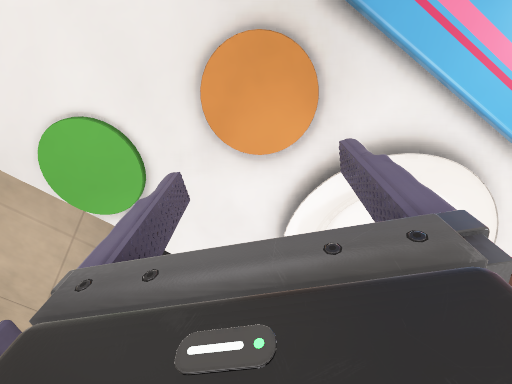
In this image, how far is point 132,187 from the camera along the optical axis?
0.779ft

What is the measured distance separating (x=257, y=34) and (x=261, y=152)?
8.4cm

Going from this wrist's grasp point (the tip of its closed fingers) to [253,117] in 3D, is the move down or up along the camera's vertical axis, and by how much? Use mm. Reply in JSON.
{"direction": "up", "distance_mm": 44}

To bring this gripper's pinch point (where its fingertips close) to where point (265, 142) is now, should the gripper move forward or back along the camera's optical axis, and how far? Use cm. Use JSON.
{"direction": "forward", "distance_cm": 2.6}

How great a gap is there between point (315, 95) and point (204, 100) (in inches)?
3.29

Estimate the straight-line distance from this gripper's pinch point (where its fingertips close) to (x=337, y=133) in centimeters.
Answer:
8.1

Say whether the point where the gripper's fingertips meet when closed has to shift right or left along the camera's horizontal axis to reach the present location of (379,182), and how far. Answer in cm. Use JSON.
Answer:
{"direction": "right", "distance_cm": 5.1}

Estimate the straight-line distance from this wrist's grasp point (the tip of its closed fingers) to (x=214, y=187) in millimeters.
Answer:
71

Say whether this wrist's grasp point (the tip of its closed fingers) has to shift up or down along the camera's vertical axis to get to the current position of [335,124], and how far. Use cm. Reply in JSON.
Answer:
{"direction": "up", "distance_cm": 4.1}

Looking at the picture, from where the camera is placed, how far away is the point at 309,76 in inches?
7.47

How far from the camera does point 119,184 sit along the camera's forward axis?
0.24 m

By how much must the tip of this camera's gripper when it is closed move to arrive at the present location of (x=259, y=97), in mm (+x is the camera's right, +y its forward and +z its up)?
(0, 12, 57)

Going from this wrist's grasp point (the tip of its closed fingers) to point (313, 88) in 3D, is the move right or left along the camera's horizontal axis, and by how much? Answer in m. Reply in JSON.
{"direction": "right", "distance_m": 0.040}

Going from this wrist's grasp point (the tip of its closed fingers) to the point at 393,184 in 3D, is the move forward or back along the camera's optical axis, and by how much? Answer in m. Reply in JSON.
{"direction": "back", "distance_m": 0.076}

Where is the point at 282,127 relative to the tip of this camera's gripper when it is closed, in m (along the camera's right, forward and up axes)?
(0.018, 0.021, 0.037)

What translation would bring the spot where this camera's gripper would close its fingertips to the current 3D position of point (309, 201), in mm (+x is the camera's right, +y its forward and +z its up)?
(44, 45, -22)

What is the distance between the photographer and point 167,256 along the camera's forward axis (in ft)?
0.26

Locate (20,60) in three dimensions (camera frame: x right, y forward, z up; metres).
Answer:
(-0.179, 0.199, 0.100)

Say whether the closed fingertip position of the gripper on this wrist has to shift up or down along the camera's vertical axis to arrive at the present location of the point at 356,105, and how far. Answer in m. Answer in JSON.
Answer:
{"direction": "up", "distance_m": 0.055}
